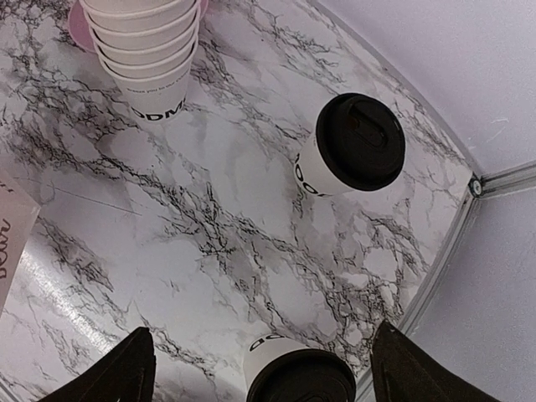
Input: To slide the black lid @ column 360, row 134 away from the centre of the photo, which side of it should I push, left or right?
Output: left
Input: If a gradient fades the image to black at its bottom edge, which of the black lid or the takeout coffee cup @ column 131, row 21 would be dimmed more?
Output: the black lid
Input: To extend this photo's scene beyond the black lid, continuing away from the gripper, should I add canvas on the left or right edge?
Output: right
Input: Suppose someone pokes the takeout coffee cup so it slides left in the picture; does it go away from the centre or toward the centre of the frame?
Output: away from the centre
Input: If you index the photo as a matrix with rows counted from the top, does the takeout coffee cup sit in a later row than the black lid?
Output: no
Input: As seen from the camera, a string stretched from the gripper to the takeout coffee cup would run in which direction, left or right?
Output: left
